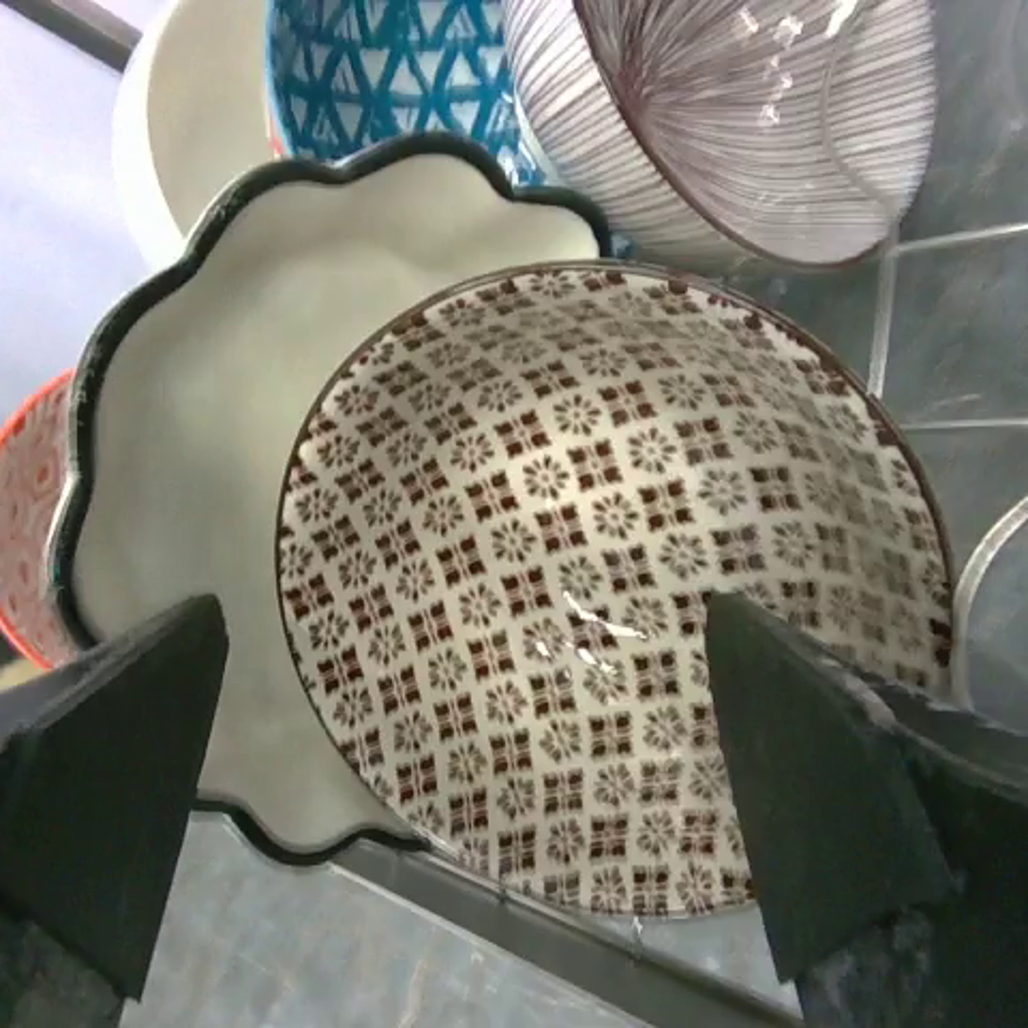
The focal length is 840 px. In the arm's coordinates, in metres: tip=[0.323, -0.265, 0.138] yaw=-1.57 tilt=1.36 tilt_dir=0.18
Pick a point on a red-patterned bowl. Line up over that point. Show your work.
Red-patterned bowl: pixel (18, 487)
Going straight down, the gripper lands at: (734, 706)
Offset right in the image ≈ -0.165 m
Offset up in the image ≈ 0.071 m
Image right, in the arm's axes = (cos(yaw), sin(yaw)) = (cos(-1.57), sin(-1.57)) = (0.001, -1.000)
Image up, in the arm's axes = (-sin(yaw), cos(yaw)) = (1.000, 0.001)
Move = offset right * image right + offset up * image up = -0.165 * (0.001, -1.000) + 0.071 * (1.000, 0.001) = (0.071, 0.165) m
New position = tip + move = (0.323, -0.265) + (0.071, 0.165) = (0.394, -0.100) m
Distance to move = sqrt(0.071^2 + 0.165^2) = 0.180 m
Lined up to begin with (within 0.02 m)? 0.180 >= 0.02, so no
